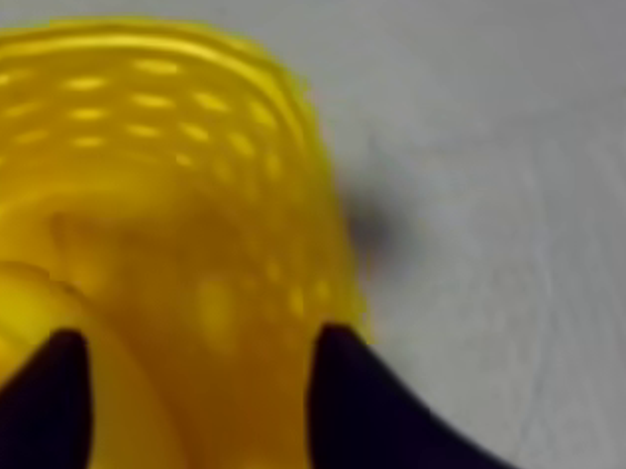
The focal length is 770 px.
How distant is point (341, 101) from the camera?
1.156 feet

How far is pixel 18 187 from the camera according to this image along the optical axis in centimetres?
30.4

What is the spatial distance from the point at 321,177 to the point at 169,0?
162mm

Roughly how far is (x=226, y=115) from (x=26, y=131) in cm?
7.6

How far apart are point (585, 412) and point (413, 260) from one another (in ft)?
0.366

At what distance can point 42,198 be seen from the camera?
308 mm

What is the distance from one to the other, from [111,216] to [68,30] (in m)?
0.103

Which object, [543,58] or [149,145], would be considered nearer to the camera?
[149,145]

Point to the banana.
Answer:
(117, 396)

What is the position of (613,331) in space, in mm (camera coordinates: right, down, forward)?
(147, 47, 353)

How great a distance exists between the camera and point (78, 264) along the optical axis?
30.8 centimetres

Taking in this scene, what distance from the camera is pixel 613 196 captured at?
0.370 meters

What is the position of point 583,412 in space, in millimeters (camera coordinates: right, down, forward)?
(129, 84, 341)

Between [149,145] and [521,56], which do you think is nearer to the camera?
[149,145]

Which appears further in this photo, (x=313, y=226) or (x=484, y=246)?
(x=484, y=246)

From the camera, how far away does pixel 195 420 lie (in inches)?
11.89

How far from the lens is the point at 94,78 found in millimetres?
252

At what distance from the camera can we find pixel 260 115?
0.254 meters
